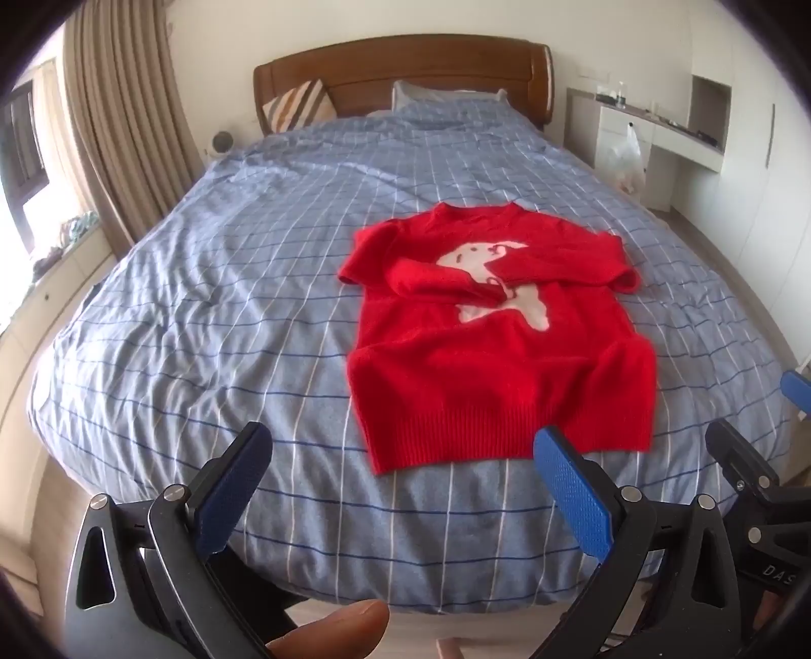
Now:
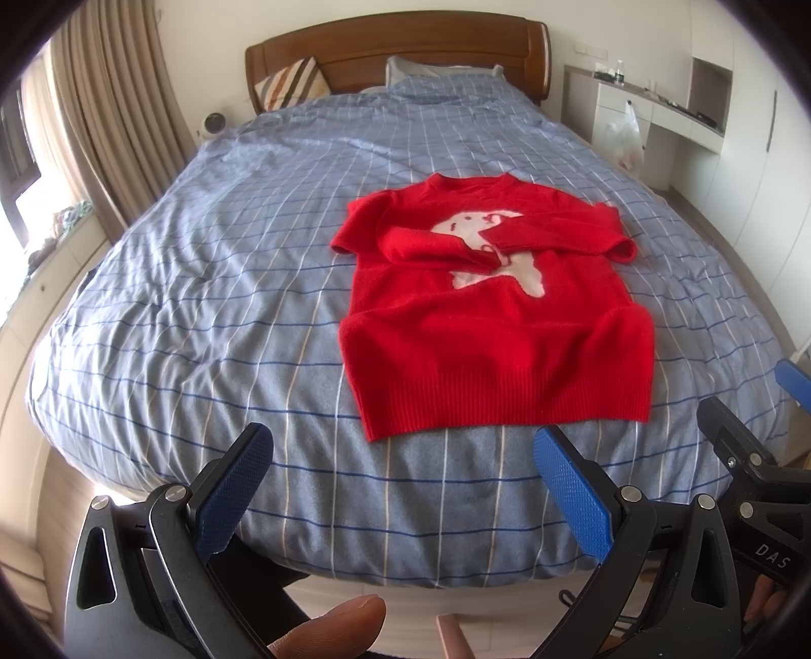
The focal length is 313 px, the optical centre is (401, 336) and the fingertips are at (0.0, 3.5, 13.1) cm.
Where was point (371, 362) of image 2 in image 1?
[379, 396]
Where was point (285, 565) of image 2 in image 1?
[289, 590]
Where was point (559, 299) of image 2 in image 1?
[563, 333]
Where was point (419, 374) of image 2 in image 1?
[425, 409]
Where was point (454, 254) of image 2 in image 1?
[461, 288]
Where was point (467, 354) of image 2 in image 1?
[473, 389]
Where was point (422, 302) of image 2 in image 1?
[428, 337]
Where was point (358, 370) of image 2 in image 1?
[365, 404]
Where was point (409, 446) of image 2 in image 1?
[414, 479]
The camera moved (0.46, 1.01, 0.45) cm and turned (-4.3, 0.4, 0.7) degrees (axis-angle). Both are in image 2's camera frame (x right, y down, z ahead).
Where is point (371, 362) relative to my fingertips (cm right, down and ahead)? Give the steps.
In image 1: (379, 396)
Lens distortion: too large to triangulate
Depth by eye ≈ 26.4 cm
Right of the camera = (x − centre x) × depth ÷ focal length = (371 − 401) × 26.4 ÷ 313 = -2.5 cm
Down from the camera = (y − centre y) × depth ÷ focal length = (362 − 336) × 26.4 ÷ 313 = 2.2 cm
Offset = (right, down, depth) − fingertips = (-2.5, 2.2, 26.4) − (0.0, 3.5, 13.1) = (-2.5, -1.3, 13.3) cm
Is that point where the fingertips would close? no
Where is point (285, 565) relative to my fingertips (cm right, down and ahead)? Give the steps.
In image 1: (289, 590)
Lens distortion: too large to triangulate
Depth by eye ≈ 22.9 cm
Right of the camera ≈ -11.3 cm
Down from the camera ≈ 22.3 cm
Offset = (right, down, depth) − fingertips = (-11.3, 22.3, 22.9) − (0.0, 3.5, 13.1) = (-11.3, 18.8, 9.8) cm
Is that point where the fingertips would close? no
